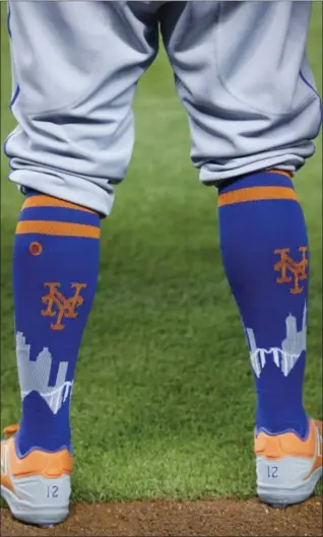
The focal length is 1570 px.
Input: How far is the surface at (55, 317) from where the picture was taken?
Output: roughly 204 cm
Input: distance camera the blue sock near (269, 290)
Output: roughly 207 cm
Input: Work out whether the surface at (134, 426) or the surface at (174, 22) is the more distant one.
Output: the surface at (134, 426)
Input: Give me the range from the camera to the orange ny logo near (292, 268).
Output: roughly 208 cm
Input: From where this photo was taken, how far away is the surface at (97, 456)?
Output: roughly 228 cm
